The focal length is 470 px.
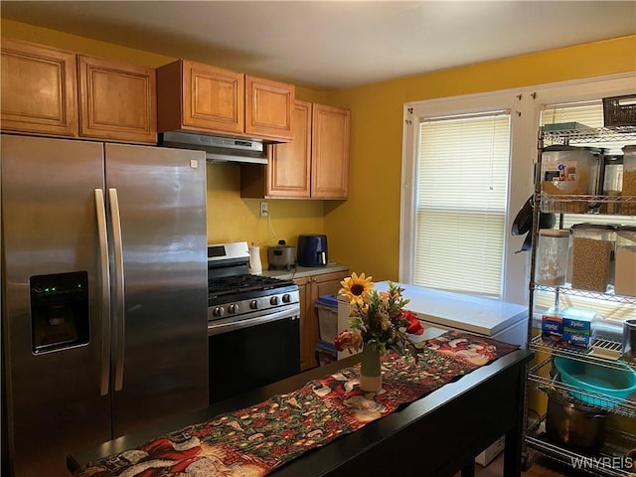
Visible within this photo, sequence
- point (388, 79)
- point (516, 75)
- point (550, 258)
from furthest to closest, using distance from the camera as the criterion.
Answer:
point (388, 79) → point (516, 75) → point (550, 258)

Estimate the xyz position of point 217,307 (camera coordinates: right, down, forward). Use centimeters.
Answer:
(-59, 40, 272)

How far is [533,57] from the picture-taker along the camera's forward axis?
116 inches

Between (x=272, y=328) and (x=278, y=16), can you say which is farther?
(x=272, y=328)

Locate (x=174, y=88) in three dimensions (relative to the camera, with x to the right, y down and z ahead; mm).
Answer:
(-821, -855, 2662)

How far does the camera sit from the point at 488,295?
328 cm

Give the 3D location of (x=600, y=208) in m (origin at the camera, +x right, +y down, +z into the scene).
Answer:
(1.39, -0.15, 2.29)

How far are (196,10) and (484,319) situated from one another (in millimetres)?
2269

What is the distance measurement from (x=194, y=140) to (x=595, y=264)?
7.54 feet

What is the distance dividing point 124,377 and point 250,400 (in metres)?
1.14

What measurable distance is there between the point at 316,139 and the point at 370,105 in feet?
1.77

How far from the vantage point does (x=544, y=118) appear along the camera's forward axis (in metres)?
2.95

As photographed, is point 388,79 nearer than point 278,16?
No

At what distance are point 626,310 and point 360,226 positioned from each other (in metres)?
2.02

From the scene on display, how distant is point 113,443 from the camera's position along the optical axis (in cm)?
122

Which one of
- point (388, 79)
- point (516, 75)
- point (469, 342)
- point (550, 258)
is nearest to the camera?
point (469, 342)

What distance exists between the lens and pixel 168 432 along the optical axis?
127 centimetres

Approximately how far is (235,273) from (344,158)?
139 centimetres

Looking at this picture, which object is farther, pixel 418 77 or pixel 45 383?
pixel 418 77

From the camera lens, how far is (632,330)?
224 cm

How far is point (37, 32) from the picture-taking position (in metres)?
2.60

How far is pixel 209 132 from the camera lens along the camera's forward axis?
9.27 feet

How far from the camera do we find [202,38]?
107 inches
